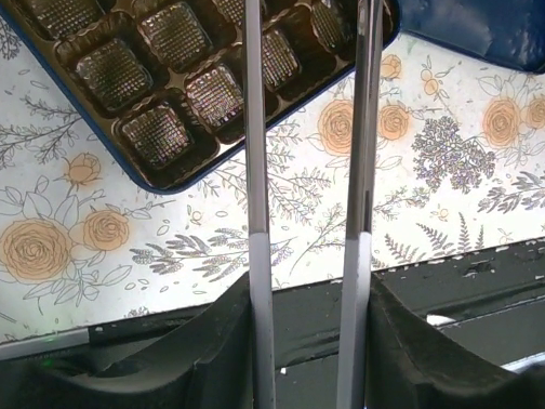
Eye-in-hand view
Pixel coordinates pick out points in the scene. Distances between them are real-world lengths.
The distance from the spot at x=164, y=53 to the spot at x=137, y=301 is 158 millimetres.
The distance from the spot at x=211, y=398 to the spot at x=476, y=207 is 357 millimetres.
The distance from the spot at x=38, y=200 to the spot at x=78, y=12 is 114 millimetres.
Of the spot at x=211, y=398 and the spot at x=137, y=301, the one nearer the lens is the spot at x=211, y=398.
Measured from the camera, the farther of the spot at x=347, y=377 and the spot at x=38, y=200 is the spot at x=38, y=200.
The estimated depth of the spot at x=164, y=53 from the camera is 262 millimetres.
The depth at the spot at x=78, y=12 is 237 millimetres.
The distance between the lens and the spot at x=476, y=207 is 382 millimetres.
